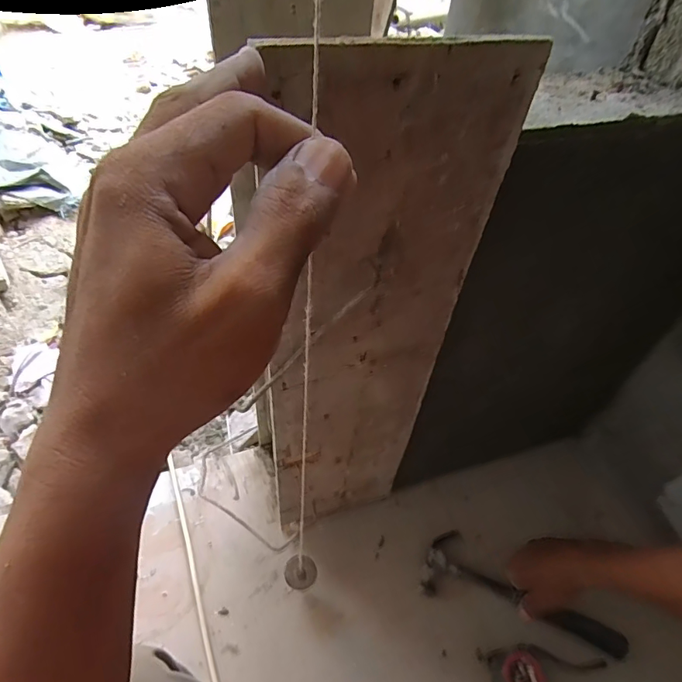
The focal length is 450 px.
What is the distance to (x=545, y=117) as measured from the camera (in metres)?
0.323

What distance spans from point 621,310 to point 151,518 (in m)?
0.741

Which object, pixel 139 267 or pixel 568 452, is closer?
pixel 139 267

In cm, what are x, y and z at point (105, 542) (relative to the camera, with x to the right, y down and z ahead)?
(-7.2, 6.2, 13.9)

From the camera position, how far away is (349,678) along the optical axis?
565 mm

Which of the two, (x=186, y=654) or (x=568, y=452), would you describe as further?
(x=568, y=452)

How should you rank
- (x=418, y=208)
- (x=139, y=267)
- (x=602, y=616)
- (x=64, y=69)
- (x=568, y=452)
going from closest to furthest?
(x=139, y=267) < (x=418, y=208) < (x=602, y=616) < (x=568, y=452) < (x=64, y=69)

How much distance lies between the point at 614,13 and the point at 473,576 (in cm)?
80.0

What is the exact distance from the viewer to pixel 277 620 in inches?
23.28

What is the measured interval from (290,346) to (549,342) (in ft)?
1.650

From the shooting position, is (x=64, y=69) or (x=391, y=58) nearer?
(x=391, y=58)

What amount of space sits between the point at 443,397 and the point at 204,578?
443 millimetres

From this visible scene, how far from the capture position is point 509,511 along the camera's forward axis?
2.378 ft

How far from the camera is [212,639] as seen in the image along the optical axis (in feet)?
1.883

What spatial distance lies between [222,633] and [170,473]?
24.1cm

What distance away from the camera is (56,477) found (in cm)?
12.8

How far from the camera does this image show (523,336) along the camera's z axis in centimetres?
72.3

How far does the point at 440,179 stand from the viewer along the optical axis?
294 millimetres

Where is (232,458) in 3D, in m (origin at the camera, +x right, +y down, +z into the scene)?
(-0.179, 0.193, 0.744)

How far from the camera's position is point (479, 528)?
696 mm

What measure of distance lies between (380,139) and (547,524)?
27.06 inches

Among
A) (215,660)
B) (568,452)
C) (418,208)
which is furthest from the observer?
(568,452)

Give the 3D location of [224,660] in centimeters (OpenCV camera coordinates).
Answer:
(-14.4, 39.5, 56.0)
